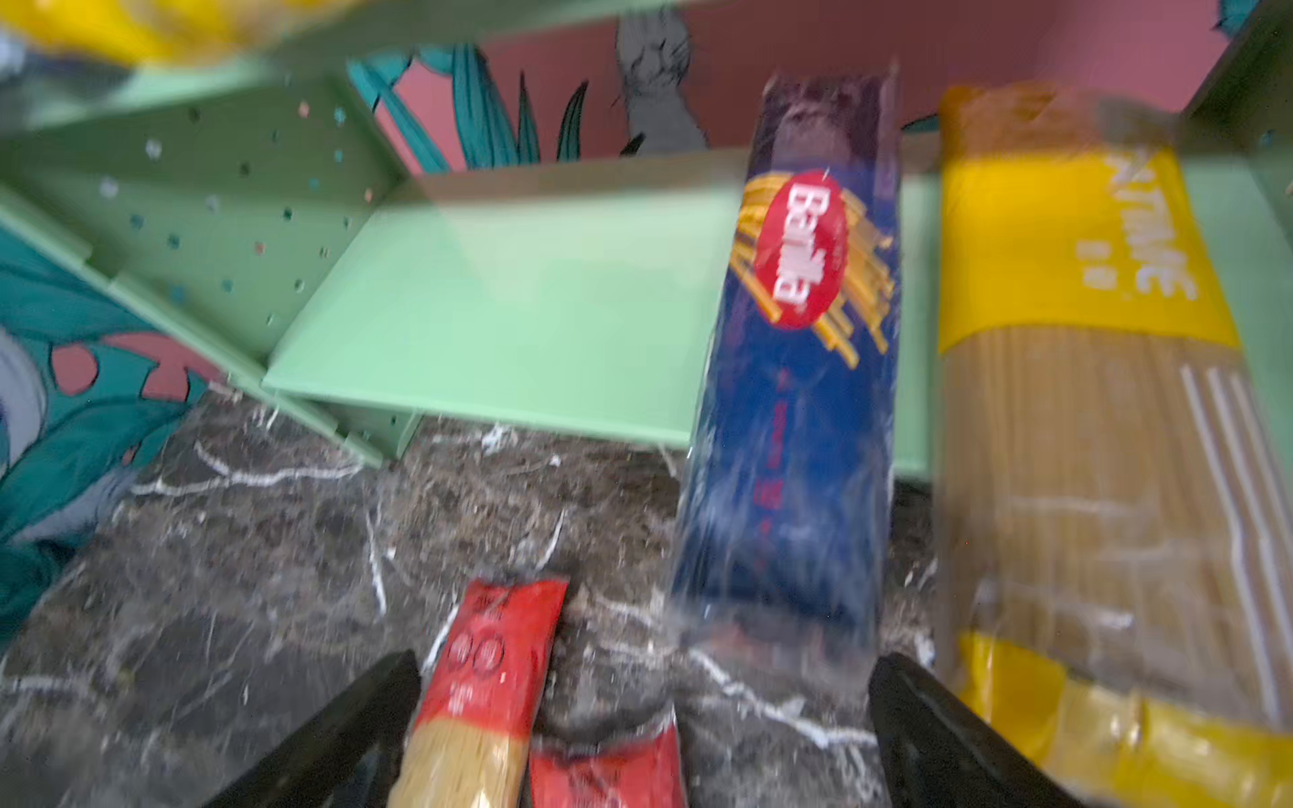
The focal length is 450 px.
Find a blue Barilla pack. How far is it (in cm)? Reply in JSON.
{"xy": [788, 489], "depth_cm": 12.8}
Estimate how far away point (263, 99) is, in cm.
27.6
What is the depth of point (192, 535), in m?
0.410
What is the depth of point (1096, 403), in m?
0.132
